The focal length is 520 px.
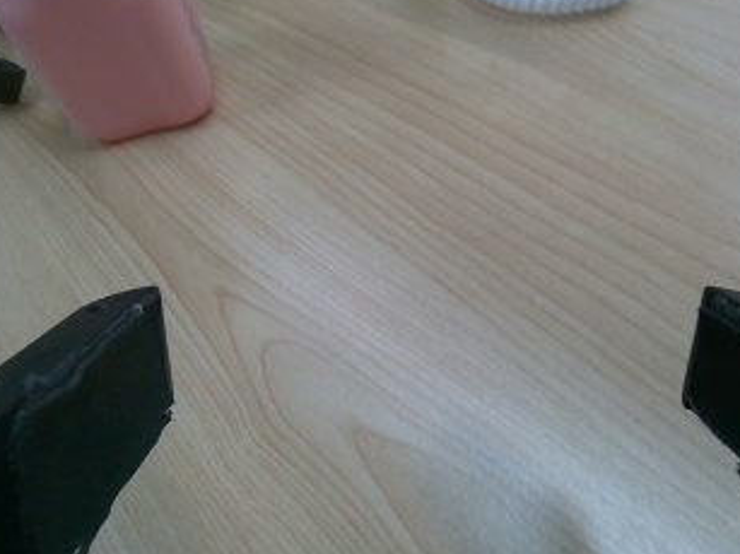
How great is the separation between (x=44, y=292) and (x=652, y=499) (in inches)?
8.42

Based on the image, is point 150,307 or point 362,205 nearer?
point 150,307

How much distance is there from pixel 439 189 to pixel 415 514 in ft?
0.392

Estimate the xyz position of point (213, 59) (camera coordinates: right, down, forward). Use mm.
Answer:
(-84, -117, 281)

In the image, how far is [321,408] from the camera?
160 mm

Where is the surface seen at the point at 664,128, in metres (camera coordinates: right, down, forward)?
(0.122, -0.061, 0.213)

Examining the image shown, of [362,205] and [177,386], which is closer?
[177,386]

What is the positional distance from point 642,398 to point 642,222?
6.8 centimetres

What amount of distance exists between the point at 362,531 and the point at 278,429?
38mm

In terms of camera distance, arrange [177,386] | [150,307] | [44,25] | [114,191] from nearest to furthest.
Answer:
[150,307]
[177,386]
[44,25]
[114,191]

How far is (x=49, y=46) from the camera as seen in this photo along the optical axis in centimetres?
20.3

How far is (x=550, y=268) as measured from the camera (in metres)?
0.179

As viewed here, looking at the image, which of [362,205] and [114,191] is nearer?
[362,205]

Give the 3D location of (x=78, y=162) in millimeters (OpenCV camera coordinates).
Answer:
(-135, -53, 242)

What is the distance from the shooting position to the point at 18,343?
187 millimetres

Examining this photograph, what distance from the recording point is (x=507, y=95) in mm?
236

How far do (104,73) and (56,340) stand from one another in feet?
0.615

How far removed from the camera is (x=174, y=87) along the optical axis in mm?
230

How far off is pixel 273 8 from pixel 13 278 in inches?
8.04

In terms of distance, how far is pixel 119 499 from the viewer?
5.94 inches

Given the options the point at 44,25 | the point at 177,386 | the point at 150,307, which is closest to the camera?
the point at 150,307

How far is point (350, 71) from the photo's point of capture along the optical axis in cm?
26.0

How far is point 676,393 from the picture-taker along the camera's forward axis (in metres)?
0.150
